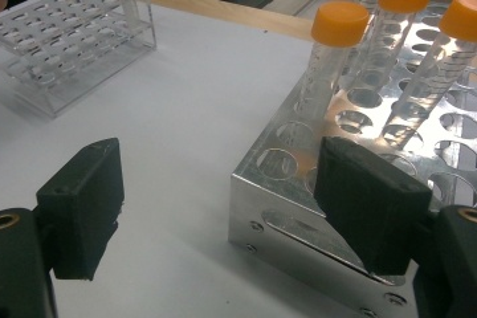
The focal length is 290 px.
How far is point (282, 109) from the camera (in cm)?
16.5
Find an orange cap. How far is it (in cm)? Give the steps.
Position in the image: (342, 16)
Edges: (314, 20), (365, 27)
Span in pixels = sqrt((365 - 314)^2 + (27 - 20)^2) = 51 px
True span: about 2.1 cm
Distance from the camera = focal length * true span / span in pixels = 290 * 2.1 / 51 = 11.9 cm
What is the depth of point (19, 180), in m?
0.24
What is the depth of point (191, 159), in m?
0.24
